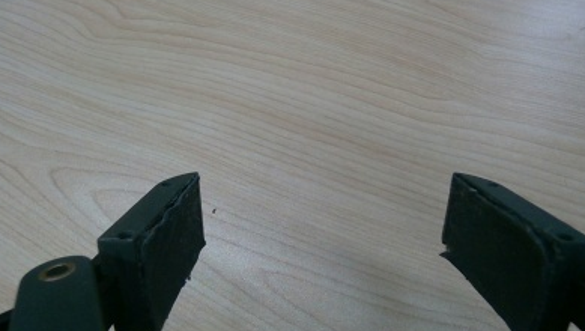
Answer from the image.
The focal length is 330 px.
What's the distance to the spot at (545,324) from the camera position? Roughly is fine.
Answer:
Approx. 6 cm
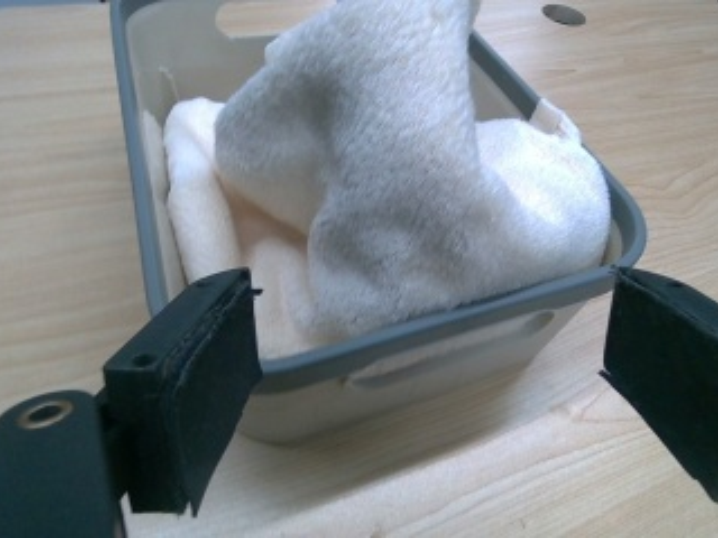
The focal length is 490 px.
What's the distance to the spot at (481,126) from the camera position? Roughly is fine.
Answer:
Approx. 22 cm
